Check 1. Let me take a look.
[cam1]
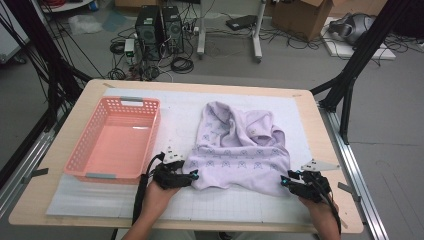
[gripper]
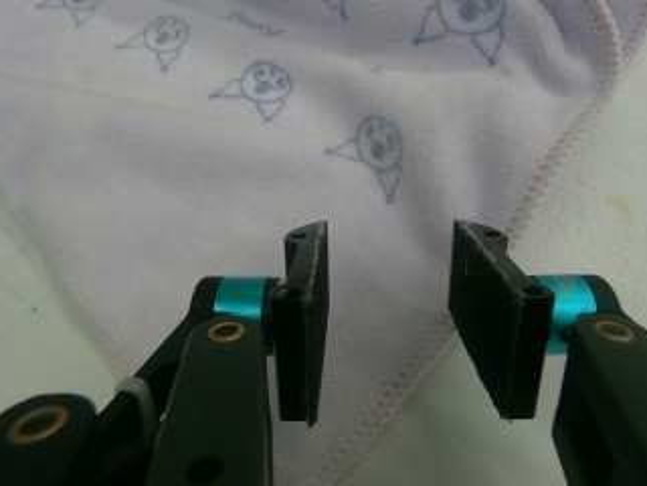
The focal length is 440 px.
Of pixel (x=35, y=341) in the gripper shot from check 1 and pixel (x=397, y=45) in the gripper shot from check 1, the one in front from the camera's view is pixel (x=35, y=341) in the gripper shot from check 1.
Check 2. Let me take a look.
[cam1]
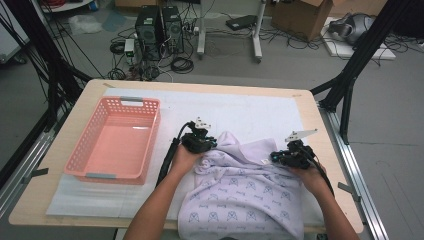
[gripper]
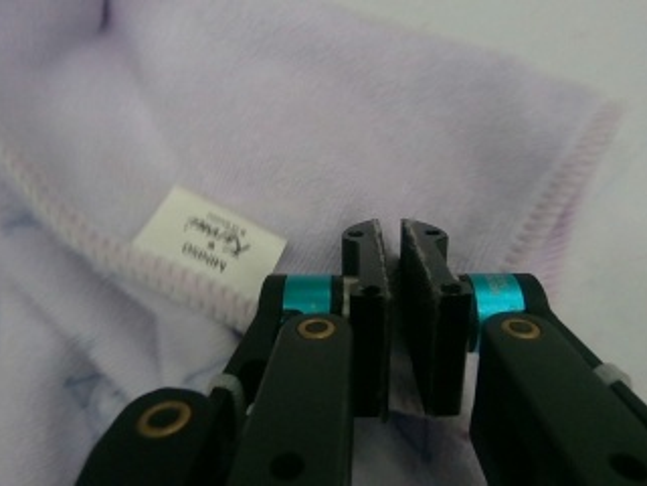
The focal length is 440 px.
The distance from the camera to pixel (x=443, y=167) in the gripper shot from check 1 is 11.4 centimeters.
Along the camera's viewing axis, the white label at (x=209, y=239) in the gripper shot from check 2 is 11.9 centimeters out.
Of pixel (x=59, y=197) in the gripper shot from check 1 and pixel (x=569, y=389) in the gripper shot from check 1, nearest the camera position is pixel (x=569, y=389) in the gripper shot from check 1.
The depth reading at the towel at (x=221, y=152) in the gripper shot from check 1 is 13.3 centimeters.
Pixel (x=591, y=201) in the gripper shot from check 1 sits 12.7 centimeters from the camera.
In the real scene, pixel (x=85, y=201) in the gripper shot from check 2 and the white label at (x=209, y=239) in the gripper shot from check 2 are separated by 4.1 centimeters, point to point.
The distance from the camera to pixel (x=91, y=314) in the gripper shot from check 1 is 12.5 centimeters.
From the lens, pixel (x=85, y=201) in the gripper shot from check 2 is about 13.0 centimeters away.
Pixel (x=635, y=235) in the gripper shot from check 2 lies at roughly 11.3 centimeters from the camera.
